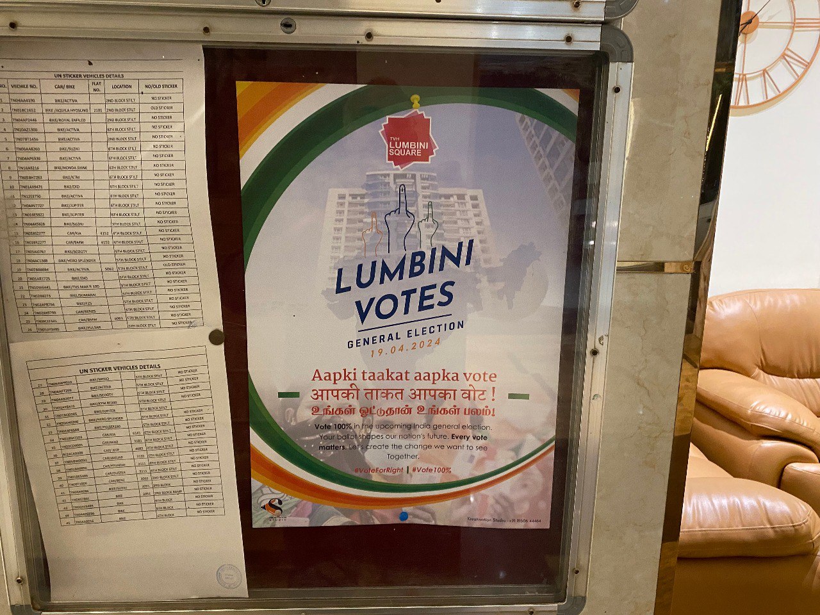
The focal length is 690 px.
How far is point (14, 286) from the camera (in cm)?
63.4
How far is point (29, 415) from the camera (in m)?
0.654
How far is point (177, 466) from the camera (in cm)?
67.1
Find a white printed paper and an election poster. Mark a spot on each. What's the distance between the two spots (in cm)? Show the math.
White printed paper: at (132, 466), depth ≈ 66.9 cm
Election poster: at (403, 302), depth ≈ 65.0 cm
Gap in the image plane ≈ 30.7 cm
Depth gap = 66.9 - 65.0 = 1.9 cm
Straight-line distance = sqrt(gap in the image plane^2 + depth gap^2) = sqrt(30.7^2 + 1.9^2) = 30.8 cm
